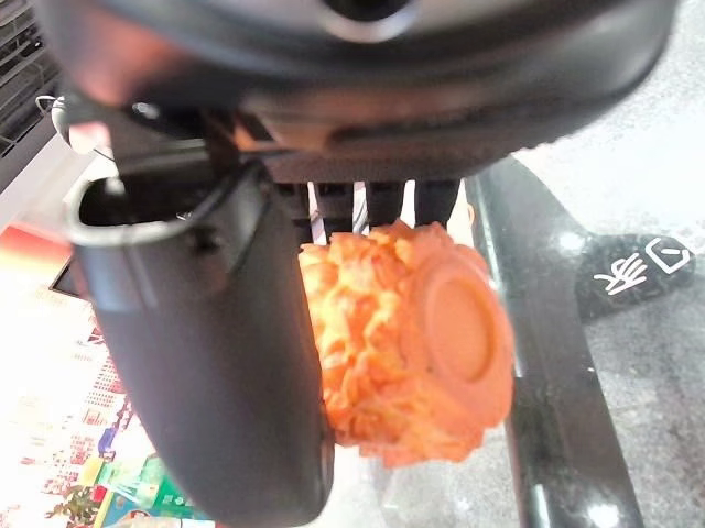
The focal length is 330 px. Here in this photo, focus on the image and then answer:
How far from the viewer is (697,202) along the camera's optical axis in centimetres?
15.3

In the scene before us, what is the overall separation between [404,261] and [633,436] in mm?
142

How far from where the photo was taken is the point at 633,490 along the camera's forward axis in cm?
13.6

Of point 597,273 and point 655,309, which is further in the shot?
point 597,273

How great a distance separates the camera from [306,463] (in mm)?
68

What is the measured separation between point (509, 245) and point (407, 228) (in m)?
0.18

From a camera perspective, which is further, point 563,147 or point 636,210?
point 563,147

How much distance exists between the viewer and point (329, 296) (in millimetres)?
87

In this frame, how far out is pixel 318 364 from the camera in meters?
0.08

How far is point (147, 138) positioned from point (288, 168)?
27 mm

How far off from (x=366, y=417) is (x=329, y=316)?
0.083ft

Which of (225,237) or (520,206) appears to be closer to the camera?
(225,237)

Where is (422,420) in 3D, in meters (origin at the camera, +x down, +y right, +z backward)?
(0.035, 0.017, -0.079)

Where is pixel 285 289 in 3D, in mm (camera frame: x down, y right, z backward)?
(3, -11, -58)

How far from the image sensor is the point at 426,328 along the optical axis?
0.08 m

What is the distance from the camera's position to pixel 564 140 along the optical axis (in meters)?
0.24

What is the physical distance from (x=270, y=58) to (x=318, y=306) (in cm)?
5.6

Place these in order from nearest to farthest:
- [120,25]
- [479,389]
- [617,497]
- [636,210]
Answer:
[120,25] → [479,389] → [617,497] → [636,210]

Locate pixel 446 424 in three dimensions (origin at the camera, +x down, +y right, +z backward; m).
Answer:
(0.036, 0.023, -0.081)

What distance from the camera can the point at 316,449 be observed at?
0.07 m

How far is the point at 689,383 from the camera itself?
13.4cm

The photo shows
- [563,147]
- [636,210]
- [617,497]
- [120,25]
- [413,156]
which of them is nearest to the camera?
[120,25]
